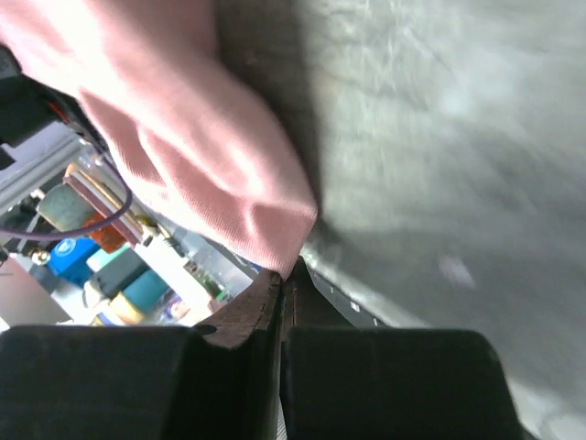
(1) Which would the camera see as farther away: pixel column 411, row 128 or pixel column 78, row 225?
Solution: pixel column 78, row 225
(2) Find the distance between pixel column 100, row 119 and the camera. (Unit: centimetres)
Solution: about 11.4 cm
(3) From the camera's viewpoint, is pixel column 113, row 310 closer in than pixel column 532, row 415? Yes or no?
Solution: no
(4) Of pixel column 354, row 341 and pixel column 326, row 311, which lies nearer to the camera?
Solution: pixel column 354, row 341
